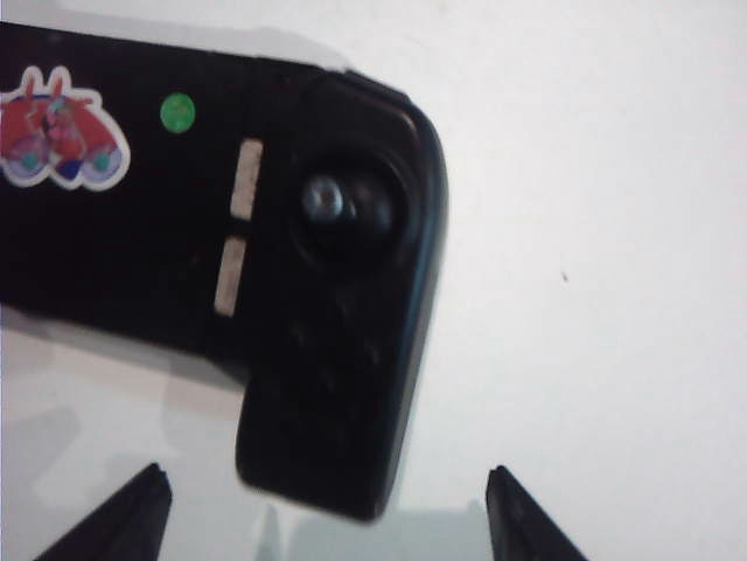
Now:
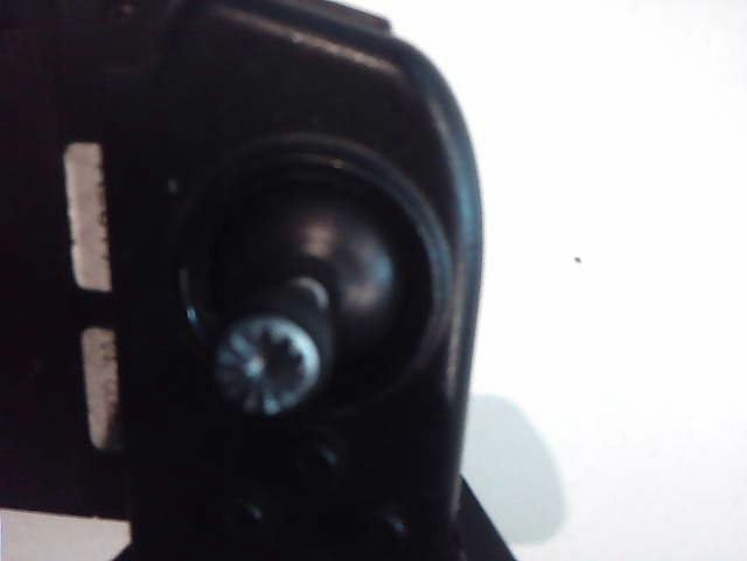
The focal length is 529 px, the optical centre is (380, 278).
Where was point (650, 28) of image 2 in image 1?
[632, 124]
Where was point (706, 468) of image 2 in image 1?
[651, 434]
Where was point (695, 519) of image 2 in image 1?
[640, 475]
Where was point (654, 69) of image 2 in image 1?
[632, 149]
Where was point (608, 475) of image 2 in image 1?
[578, 427]
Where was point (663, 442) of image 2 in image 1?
[620, 408]
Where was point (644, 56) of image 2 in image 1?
[627, 140]
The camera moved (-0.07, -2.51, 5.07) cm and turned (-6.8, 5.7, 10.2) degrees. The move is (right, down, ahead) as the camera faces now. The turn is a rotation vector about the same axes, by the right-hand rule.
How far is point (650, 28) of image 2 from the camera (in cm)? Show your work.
Same point in image 1: (632, 124)
Lens distortion: small
Without the rotation = (632, 124) rotated by (6.8, -5.7, -10.2) degrees = (544, 22)
Shift in x = 544 − 650 = -106 px
Pixels from centre = 544 − 380 = 164 px
Depth = (focal length × move right − pixels from centre × move ahead) ÷ shift = (529 × (-0.07) − 164 × 5.07) ÷ (-106) = (-37.03 − 831.48) ÷ (-106) = -868.51 ÷ (-106) = 8.2 cm
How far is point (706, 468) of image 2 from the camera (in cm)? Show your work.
Same point in image 1: (651, 434)
Lens distortion: small
Without the rotation = (651, 434) rotated by (6.8, -5.7, -10.2) degrees = (599, 321)
Shift in y = 321 − 468 = -147 px
Pixels from centre = 321 − 278 = 43 px
Depth = (focal length × move down − pixels from centre × move ahead) ÷ shift = (529 × (-2.51) − 43 × 5.07) ÷ (-147) = (-1327.79 − 218.01) ÷ (-147) = -1545.8 ÷ (-147) = 10.5 cm
